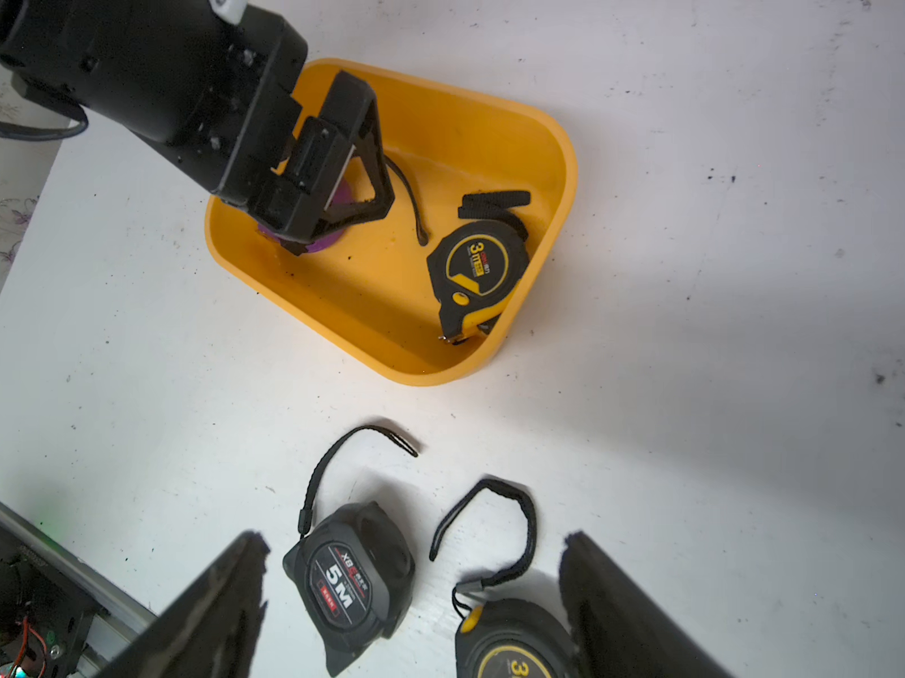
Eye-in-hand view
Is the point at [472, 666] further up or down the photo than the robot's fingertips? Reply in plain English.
The point at [472, 666] is further down in the photo.

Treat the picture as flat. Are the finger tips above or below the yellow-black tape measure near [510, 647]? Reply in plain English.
The finger tips appear above the yellow-black tape measure near [510, 647] in the picture.

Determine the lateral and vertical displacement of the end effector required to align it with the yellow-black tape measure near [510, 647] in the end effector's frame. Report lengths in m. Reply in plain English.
Aligning the claw with the yellow-black tape measure near [510, 647] in the gripper frame takes 0.050 metres right and 0.120 metres down.

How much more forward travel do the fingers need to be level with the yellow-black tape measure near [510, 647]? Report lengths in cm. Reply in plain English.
The remaining forward travel before the fingers are even with the yellow-black tape measure near [510, 647] is 4.0 centimetres.

